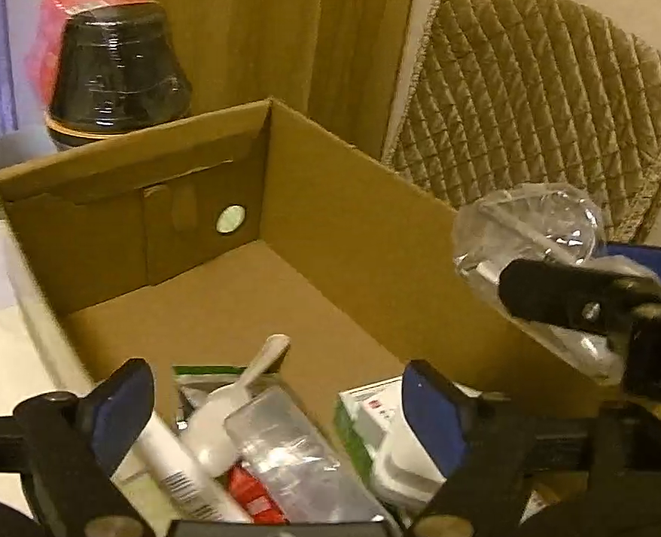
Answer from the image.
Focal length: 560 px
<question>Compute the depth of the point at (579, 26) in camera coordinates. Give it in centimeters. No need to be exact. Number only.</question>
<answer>62</answer>
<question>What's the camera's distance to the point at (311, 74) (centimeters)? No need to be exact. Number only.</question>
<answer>81</answer>
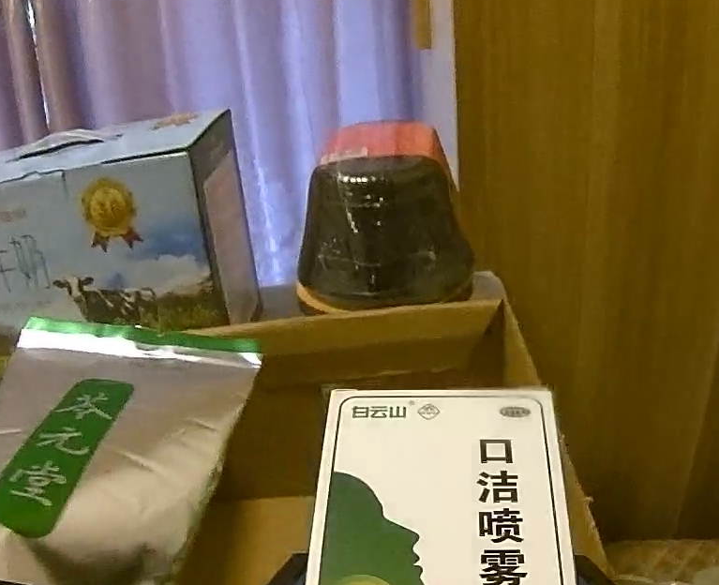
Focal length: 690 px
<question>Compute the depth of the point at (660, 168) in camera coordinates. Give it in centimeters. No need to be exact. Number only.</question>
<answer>64</answer>
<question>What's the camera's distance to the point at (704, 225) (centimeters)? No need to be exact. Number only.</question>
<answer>66</answer>
